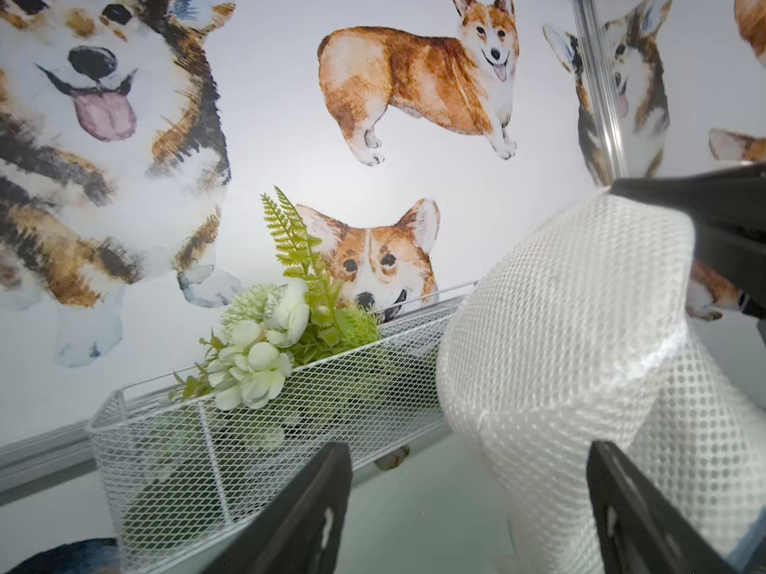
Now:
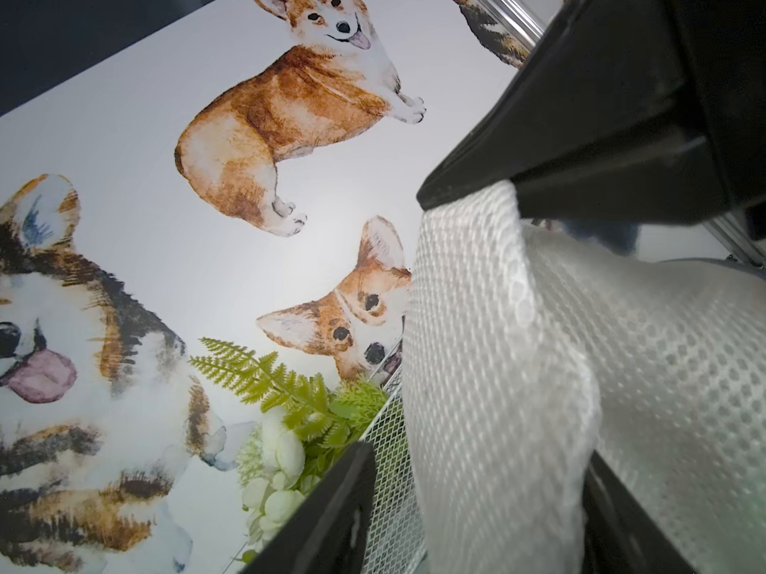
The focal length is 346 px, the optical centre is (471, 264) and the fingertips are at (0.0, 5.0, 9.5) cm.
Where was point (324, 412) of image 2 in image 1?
[330, 312]
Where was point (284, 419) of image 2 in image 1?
[304, 293]
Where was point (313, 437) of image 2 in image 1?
[315, 324]
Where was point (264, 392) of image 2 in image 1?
[296, 262]
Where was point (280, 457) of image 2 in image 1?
[292, 319]
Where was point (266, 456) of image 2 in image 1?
[278, 310]
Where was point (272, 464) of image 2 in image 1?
[280, 320]
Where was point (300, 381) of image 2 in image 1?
[326, 276]
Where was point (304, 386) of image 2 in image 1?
[326, 281]
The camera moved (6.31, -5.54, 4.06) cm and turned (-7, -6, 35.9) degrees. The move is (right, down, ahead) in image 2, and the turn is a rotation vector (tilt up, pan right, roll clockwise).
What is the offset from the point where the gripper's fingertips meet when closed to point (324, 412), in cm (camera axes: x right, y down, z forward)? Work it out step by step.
In image 1: (330, 312)
Lens distortion: small
With the camera's turn undone = (330, 312) rotated by (7, 6, -35.9) degrees = (410, 330)
Parallax in x = 410 - 324 = 86 px
Pixels from centre = 410 - 471 = -61 px
Depth = (focal length · move right - pixels from centre · move ahead) / parallax = (346 · 6.31 - (-61) · 4.06) / 86 = (2183.26 - (-247.66)) / 86 = 2430.92 / 86 = 28.3 cm
Right of the camera ≈ -12.0 cm
Down from the camera ≈ 11.4 cm
Offset = (right, down, depth) - fingertips = (-12.0, 11.4, 28.3) - (0.0, 5.0, 9.5) = (-12.0, 6.4, 18.8) cm
Would the fingertips close on that exact spot? no
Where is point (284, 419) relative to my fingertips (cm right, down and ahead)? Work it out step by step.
In image 1: (304, 293)
Lens distortion: small
With the camera's turn undone = (304, 293) rotated by (7, 6, -35.9) degrees = (380, 330)
Parallax in x = 380 - 284 = 96 px
Pixels from centre = 380 - 471 = -91 px
Depth = (focal length · move right - pixels from centre · move ahead) / parallax = (346 · 6.31 - (-91) · 4.06) / 96 = (2183.26 - (-369.46)) / 96 = 2552.72 / 96 = 26.6 cm
Right of the camera ≈ -14.3 cm
Down from the camera ≈ 11.2 cm
Offset = (right, down, depth) - fingertips = (-14.3, 11.2, 26.6) - (0.0, 5.0, 9.5) = (-14.3, 6.2, 17.1) cm
Would the fingertips close on that exact spot? no
